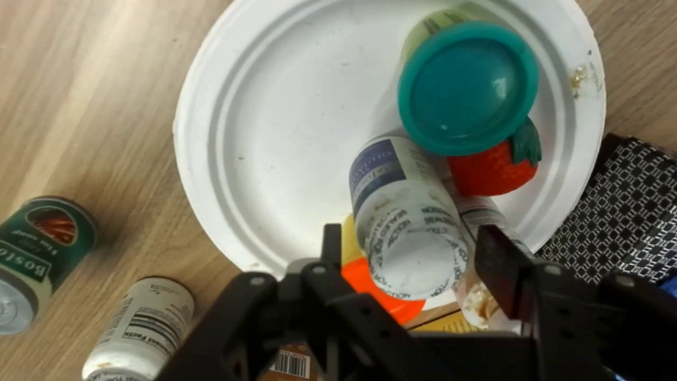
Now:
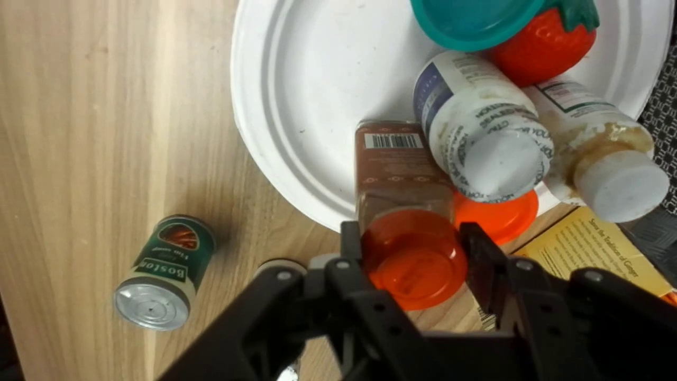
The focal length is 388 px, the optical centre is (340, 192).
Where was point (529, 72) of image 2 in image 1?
[472, 184]
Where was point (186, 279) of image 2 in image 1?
[44, 279]
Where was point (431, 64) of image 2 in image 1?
[388, 141]
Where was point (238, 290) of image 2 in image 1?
[103, 298]
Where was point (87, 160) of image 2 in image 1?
out of view
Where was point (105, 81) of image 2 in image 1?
[28, 23]
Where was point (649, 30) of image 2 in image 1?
[569, 182]
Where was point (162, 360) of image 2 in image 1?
out of view
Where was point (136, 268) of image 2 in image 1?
out of view
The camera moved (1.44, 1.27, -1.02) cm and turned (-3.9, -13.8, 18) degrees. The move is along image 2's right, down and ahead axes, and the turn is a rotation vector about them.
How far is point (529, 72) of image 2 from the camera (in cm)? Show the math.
In image 1: (472, 184)
Lens distortion: small
Without the rotation = (472, 184) rotated by (3.9, 13.8, -18) degrees = (573, 94)
Shift in x = 573 − 529 = 44 px
Pixels from centre = 573 − 340 = 233 px
Depth = (focal length × move right − pixels from centre × move ahead) ÷ shift = (388 × 1.44 − 233 × (-1.02)) ÷ 44 = (558.72 − (-237.66)) ÷ 44 = 796.38 ÷ 44 = 18.1 cm
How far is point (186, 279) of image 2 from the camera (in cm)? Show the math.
In image 1: (44, 279)
Lens distortion: small
Without the rotation = (44, 279) rotated by (3.9, 13.8, -18) degrees = (203, 304)
Shift in y = 304 − 279 = 25 px
Pixels from centre = 304 − 192 = 112 px
Depth = (focal length × move down − pixels from centre × move ahead) ÷ shift = (388 × 1.27 − 112 × (-1.02)) ÷ 25 = (492.76 − (-114.24)) ÷ 25 = 607 ÷ 25 = 24.3 cm
